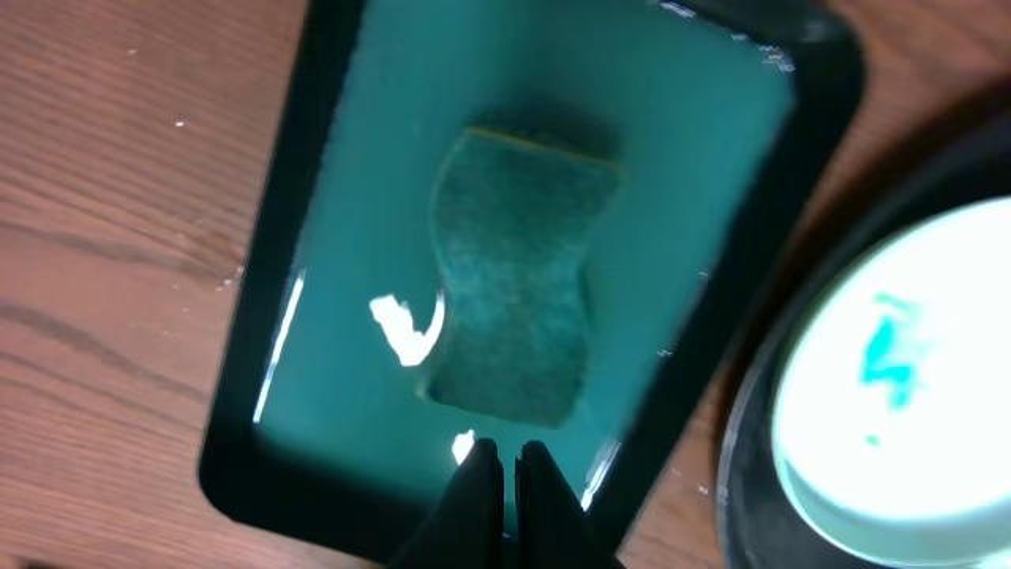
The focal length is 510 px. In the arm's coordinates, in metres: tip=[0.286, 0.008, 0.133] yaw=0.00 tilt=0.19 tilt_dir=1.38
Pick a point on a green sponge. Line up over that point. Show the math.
Green sponge: pixel (514, 275)
Going straight down, the gripper lands at: (496, 288)
Gap right in the picture ≈ 0.007 m
Gap up in the picture ≈ 0.005 m
Picture right, in the arm's axes = (cos(yaw), sin(yaw)) = (cos(0.00), sin(0.00)) = (1.000, 0.000)
Picture up, in the arm's axes = (-sin(yaw), cos(yaw)) = (0.000, 1.000)
Move = gap right × picture right + gap up × picture up = 0.007 × (1.000, 0.000) + 0.005 × (0.000, 1.000) = (0.007, 0.005) m
New position = tip + move = (0.286, 0.008) + (0.007, 0.005) = (0.293, 0.013) m
Length of the move = √(0.007² + 0.005²) = 0.009 m
Lined up before the move (within 0.02 m)? 0.009 < 0.02, so yes
